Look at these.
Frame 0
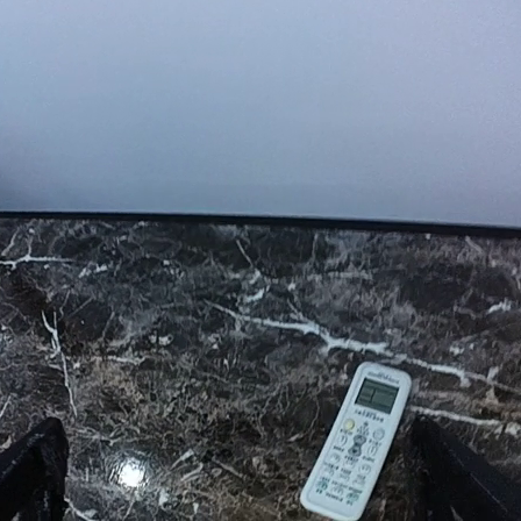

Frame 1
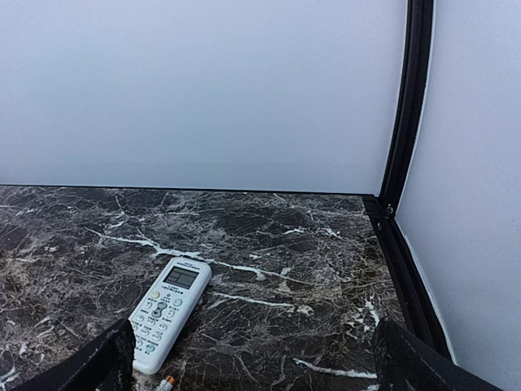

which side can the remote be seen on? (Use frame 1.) left
